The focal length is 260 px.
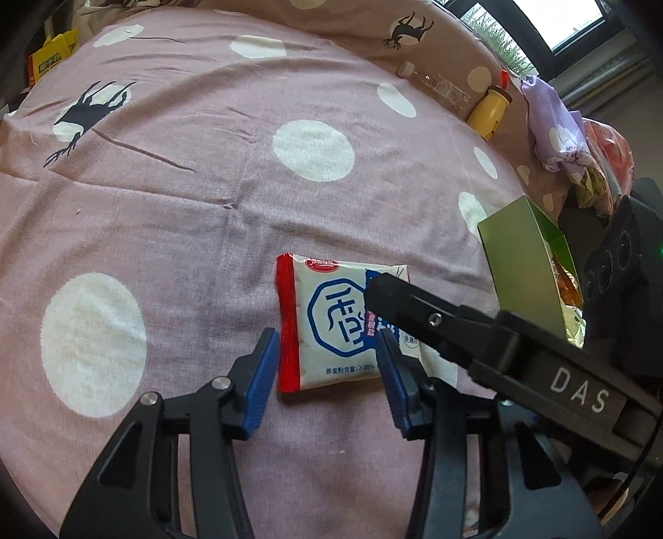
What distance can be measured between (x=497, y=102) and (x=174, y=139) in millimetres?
595

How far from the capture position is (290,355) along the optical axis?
0.111 metres

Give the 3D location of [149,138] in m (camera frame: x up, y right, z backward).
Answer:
(0.086, -0.118, -0.116)

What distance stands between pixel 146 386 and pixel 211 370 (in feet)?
0.109

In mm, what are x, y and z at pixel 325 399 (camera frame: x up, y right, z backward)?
(-65, -4, -118)

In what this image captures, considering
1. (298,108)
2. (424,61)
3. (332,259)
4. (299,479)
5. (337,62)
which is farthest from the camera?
(424,61)

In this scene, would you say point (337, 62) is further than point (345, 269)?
Yes

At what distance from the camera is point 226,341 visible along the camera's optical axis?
10.8 centimetres

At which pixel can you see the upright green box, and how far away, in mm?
(522, 265), 197 mm

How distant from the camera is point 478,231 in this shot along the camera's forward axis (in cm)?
24.9

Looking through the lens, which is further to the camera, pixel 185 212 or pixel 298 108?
pixel 298 108

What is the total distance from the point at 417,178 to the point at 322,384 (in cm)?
20.0

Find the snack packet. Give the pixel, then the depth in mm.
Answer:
(332, 328), 121 mm

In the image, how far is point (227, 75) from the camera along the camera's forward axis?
155mm

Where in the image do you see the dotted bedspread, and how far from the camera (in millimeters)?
(207, 187), 128 millimeters

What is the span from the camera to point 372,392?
0.427 ft

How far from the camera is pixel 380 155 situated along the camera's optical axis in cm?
20.9

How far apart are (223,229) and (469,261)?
210mm

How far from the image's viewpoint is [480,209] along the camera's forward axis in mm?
271

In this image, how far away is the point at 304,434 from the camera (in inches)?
4.15
